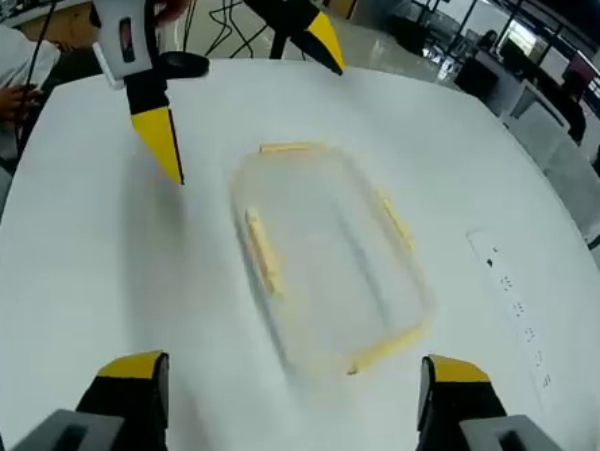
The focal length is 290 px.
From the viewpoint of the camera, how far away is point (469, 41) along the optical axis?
3.278 meters

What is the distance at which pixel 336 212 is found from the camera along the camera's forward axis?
0.995 ft

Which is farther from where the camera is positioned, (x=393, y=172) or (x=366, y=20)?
(x=366, y=20)

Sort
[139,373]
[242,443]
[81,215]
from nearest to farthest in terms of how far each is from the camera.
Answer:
[139,373] → [242,443] → [81,215]

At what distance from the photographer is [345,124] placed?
0.411 m

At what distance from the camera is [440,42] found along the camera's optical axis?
11.615ft

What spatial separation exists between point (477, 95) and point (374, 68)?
172.8 centimetres

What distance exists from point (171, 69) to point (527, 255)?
667 mm

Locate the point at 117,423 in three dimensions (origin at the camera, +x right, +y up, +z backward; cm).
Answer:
(-4.8, -5.4, -5.1)

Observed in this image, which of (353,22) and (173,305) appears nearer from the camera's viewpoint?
(173,305)

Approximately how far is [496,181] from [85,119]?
0.718 meters

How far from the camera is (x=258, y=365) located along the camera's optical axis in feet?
0.645

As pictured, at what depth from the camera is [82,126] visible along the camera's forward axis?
0.281 metres

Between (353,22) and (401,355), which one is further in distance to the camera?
(353,22)

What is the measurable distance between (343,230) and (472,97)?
34.02 inches

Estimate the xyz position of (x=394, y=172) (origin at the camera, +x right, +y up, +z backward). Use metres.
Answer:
(0.131, 0.073, -0.375)

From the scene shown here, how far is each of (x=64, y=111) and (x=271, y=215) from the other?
358 mm

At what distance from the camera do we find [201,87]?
0.380m

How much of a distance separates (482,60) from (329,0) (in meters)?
2.551

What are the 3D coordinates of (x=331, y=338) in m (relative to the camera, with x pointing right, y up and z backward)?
(0.026, -0.094, -0.223)

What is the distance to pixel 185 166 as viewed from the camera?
0.934 ft

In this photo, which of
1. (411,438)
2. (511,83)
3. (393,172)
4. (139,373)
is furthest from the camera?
(511,83)

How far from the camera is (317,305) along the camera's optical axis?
0.780ft
